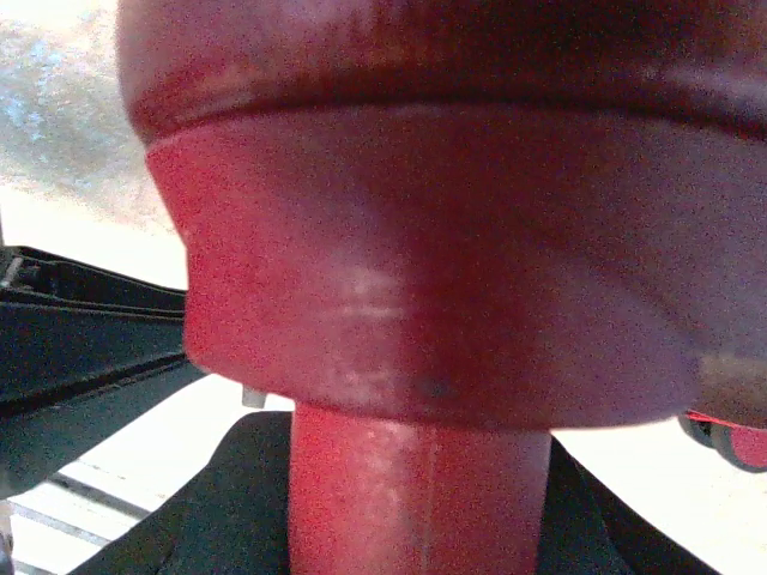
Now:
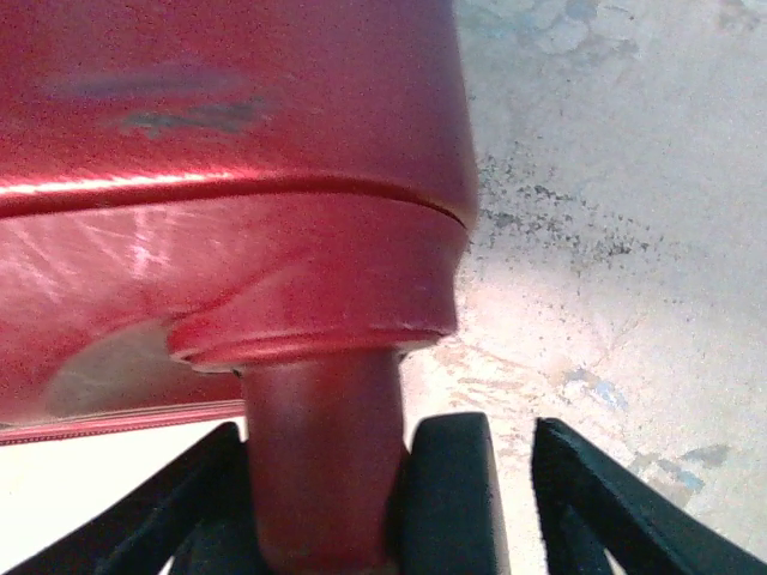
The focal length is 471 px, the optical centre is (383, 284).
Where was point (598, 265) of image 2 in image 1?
out of view
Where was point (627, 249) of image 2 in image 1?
out of view
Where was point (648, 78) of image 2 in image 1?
out of view
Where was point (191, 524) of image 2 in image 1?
on the gripper
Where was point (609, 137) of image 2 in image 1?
out of view
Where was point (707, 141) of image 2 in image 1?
out of view
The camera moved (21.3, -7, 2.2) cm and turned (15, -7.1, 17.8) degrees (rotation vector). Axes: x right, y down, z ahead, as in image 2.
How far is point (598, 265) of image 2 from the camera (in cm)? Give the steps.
In image 1: out of view, so can't triangulate
Estimated depth ≈ 31.5 cm
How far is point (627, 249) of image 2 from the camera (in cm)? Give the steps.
In image 1: out of view, so can't triangulate
Estimated depth ≈ 31.9 cm
